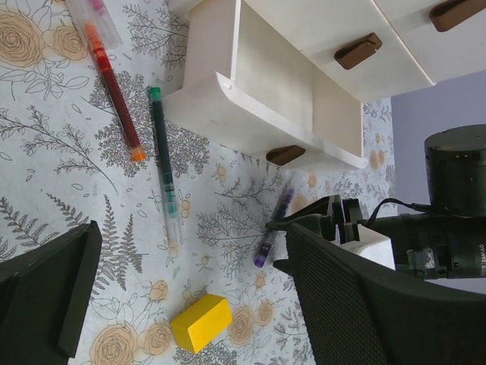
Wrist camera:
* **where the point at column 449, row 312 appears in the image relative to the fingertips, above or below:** Below
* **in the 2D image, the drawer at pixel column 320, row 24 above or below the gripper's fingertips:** Above
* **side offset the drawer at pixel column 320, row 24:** Right: 11 cm
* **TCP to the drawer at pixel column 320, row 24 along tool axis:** 20 cm
